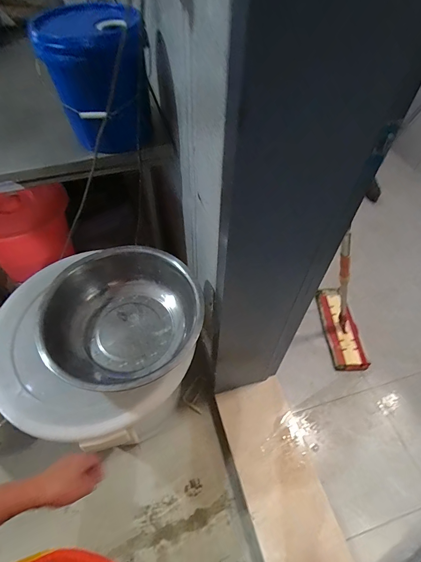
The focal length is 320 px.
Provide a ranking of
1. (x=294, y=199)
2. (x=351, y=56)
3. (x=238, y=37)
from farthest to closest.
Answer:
(x=294, y=199) → (x=351, y=56) → (x=238, y=37)

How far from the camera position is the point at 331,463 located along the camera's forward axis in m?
1.133

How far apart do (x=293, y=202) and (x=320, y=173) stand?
6.2 centimetres

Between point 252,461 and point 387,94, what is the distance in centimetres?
109.6

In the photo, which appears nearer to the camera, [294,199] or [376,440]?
[294,199]

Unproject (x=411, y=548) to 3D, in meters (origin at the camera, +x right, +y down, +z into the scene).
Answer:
(0.613, 0.816, 0.990)

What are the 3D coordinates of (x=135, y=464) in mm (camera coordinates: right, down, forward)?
(-256, 628, 1111)

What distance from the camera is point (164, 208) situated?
150.1 cm

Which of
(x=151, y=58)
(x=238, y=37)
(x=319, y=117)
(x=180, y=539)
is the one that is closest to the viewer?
(x=238, y=37)

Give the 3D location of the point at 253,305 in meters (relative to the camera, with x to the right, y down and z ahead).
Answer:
(0.101, 0.057, 0.756)

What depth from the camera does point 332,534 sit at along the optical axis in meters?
0.944

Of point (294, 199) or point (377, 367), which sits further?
point (377, 367)

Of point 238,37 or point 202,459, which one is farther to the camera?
point 202,459

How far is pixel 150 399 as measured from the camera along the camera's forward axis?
756 mm

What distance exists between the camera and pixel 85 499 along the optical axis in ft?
3.413

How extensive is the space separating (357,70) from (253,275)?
0.382m

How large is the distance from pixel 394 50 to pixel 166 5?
41.3 cm

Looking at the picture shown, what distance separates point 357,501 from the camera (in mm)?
1075

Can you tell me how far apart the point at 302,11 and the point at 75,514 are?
1.329 meters

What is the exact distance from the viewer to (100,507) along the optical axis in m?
1.041

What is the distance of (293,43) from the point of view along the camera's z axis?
0.359 metres

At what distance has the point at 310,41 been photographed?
0.367 m

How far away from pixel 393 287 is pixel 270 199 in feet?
4.270
